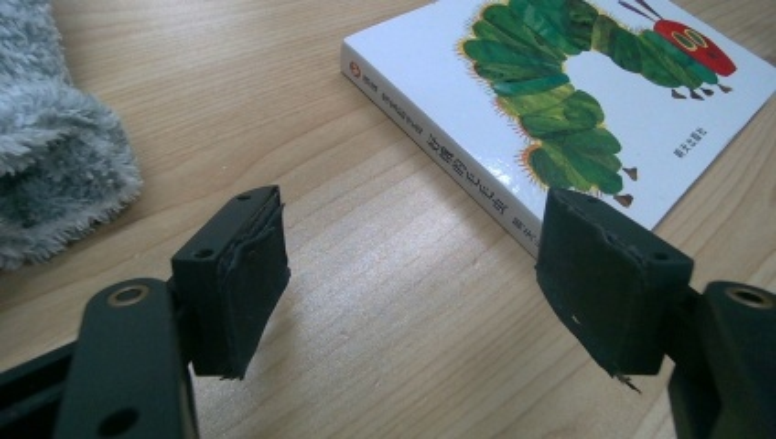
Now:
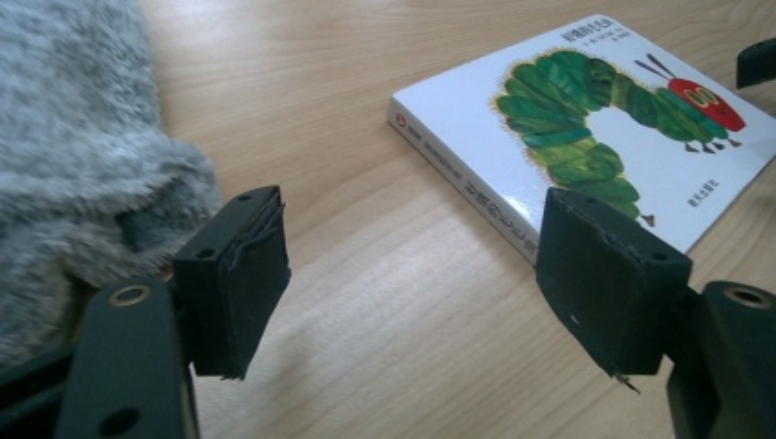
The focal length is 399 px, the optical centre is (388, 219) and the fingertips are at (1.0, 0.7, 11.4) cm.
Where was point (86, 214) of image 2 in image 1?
out of view
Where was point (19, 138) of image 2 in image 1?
out of view
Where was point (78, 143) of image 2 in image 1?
out of view
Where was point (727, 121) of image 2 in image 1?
[717, 65]
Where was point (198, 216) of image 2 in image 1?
[107, 182]
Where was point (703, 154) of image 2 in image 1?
[691, 101]
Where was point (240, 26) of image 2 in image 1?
out of view
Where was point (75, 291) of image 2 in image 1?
out of view
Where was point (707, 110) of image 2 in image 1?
[695, 54]
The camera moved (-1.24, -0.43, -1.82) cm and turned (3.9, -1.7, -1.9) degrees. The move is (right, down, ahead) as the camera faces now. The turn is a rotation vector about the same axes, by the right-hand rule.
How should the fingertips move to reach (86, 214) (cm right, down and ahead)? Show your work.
Match in image 1: out of view, so can't triangulate
Depth ≈ 10.6 cm
Right of the camera = (x − centre x) × depth ÷ focal length = (86 − 388) × 10.6 ÷ 399 = -8.0 cm
Down from the camera = (y − centre y) × depth ÷ focal length = (214 − 219) × 10.6 ÷ 399 = -0.1 cm
From the fingertips = (right, down, depth) − fingertips = (-8.0, -0.1, 10.6) − (1.0, 0.7, 11.4) = (-9.0, -0.8, -0.8) cm
Between the fingers? no
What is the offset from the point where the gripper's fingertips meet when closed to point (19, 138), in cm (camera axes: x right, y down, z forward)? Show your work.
Match in image 1: out of view, so can't triangulate
Depth ≈ 11.4 cm
Right of the camera ≈ -10.7 cm
Down from the camera ≈ -2.4 cm
From the fingertips = (right, down, depth) − fingertips = (-10.7, -2.4, 11.4) − (1.0, 0.7, 11.4) = (-11.7, -3.1, 0.0) cm
Between the fingers? no
